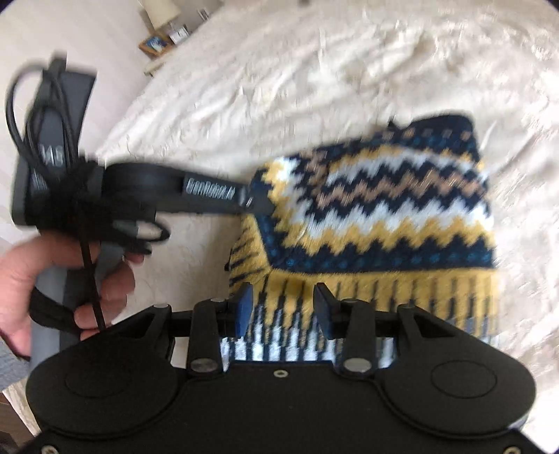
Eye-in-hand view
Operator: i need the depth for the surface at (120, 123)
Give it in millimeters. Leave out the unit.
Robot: 546
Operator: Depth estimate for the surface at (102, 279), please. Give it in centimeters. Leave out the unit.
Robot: 12.4
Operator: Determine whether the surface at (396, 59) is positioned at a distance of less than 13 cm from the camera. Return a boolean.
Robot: false
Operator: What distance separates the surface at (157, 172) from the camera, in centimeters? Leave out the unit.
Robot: 11.5
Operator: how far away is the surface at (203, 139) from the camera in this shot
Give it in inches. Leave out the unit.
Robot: 13.6
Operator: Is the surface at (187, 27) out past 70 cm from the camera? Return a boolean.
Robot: true
